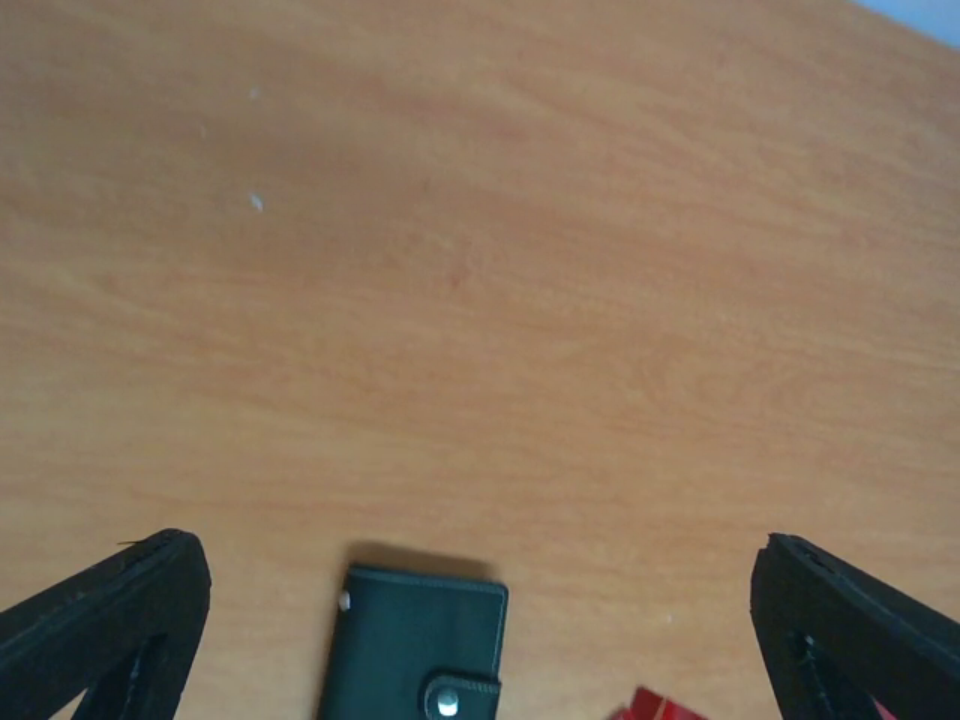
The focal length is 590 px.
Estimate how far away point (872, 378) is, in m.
0.42
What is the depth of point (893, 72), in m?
0.50
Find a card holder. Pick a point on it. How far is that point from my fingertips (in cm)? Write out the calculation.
Where the fingertips would meet: at (479, 563), depth ≈ 9.5 cm
Card holder: at (417, 638), depth ≈ 26.8 cm
Ahead = object depth − fingertip depth = 26.8 − 9.5 = 17.3 cm
Right of the fingertips ≈ -2.7 cm
Down from the fingertips ≈ 9.6 cm
Distance = √(ahead² + right² + down²) = √(17.3² + (-2.7)² + 9.6²) = 20.0 cm
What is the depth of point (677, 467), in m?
0.35
